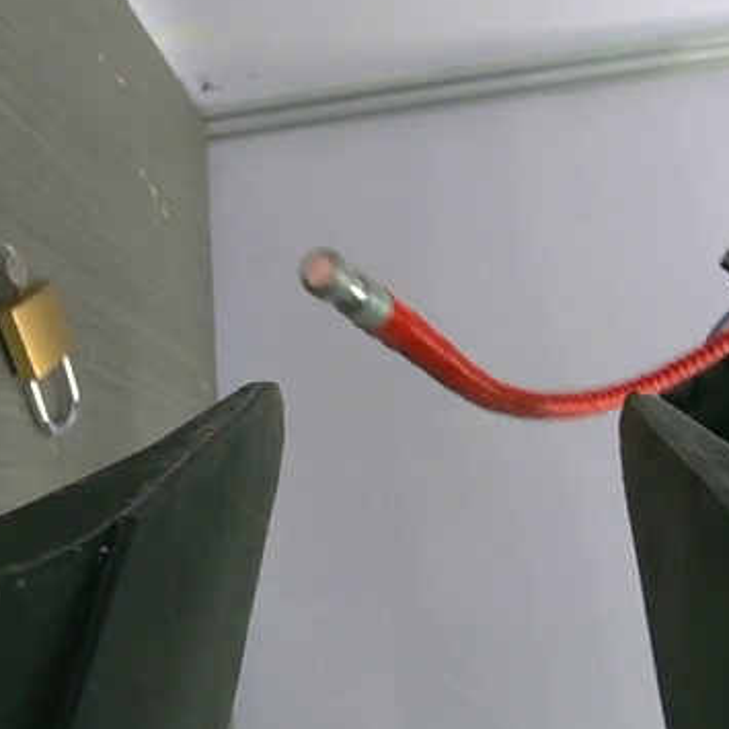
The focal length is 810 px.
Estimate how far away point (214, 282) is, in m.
0.809
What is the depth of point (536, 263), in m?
0.820
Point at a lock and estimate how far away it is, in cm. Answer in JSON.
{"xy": [29, 313], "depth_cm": 40.9}
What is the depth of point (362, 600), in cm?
73.4
